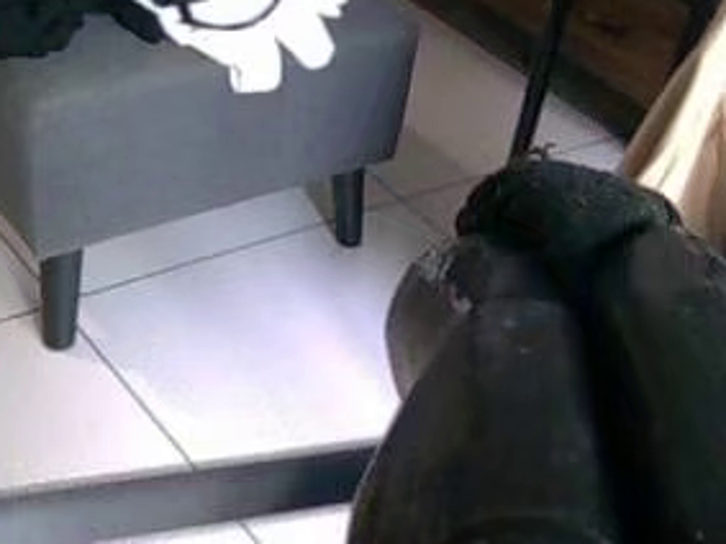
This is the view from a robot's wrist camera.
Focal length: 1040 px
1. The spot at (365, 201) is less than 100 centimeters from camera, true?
No
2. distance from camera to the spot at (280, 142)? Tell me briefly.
Approximately 118.5 centimeters.
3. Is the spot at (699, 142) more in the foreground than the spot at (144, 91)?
Yes
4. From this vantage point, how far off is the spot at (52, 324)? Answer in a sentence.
It's roughly 116.5 centimeters from the lens.
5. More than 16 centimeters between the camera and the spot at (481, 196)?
No
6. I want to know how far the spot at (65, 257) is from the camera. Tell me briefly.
Somewhere near 111.9 centimeters.
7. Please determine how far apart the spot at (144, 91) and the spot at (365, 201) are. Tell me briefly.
Around 51.8 centimeters, point to point.
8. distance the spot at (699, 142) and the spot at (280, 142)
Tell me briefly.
Best guess: 53.9 centimeters.
